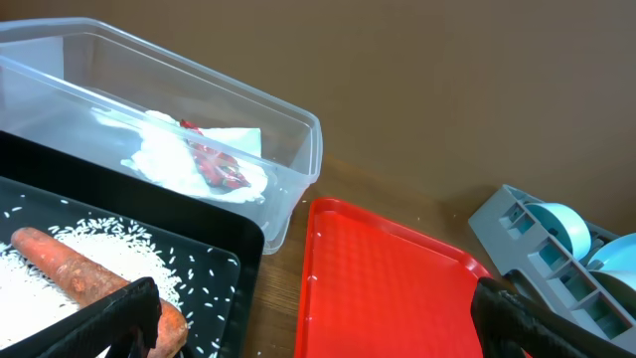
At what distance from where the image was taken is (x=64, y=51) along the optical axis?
369mm

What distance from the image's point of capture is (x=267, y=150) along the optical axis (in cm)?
47.4

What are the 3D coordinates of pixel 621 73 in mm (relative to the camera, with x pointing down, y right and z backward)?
(-180, 509, -536)

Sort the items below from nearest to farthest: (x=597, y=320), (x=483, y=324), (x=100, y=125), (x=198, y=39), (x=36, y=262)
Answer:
(x=483, y=324), (x=36, y=262), (x=100, y=125), (x=597, y=320), (x=198, y=39)

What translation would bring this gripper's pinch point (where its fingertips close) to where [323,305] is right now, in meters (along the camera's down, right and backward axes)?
(0.090, 0.006, -0.222)

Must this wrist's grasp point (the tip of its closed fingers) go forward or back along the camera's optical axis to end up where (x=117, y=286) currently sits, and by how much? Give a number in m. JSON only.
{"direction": "forward", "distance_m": 0.118}

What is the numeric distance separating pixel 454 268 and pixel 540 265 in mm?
131

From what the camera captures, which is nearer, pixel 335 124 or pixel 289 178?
pixel 289 178

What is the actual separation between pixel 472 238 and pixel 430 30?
37.9cm

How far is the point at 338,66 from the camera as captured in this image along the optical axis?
0.55 meters

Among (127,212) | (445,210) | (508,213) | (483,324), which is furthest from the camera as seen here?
(445,210)

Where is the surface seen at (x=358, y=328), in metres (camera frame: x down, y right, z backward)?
(0.144, 0.039, -0.312)

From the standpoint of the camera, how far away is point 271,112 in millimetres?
439

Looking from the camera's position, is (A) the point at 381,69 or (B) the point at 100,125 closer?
(B) the point at 100,125

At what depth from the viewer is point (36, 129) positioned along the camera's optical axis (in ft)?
0.90

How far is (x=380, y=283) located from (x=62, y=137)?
1.151 ft

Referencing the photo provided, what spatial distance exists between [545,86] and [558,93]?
3.2 centimetres

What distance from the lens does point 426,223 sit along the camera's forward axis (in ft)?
1.89

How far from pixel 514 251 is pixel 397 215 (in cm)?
20.2

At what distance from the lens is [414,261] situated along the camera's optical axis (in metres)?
0.45

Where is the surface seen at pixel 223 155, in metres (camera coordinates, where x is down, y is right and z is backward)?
(-0.021, -0.083, -0.281)

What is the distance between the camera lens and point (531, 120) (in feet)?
1.91

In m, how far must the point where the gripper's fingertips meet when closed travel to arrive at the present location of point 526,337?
0.05

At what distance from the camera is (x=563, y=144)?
23.75 inches

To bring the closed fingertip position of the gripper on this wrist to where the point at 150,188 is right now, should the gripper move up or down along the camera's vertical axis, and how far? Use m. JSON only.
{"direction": "up", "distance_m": 0.026}

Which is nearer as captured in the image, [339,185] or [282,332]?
[282,332]

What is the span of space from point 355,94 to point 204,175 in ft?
1.17
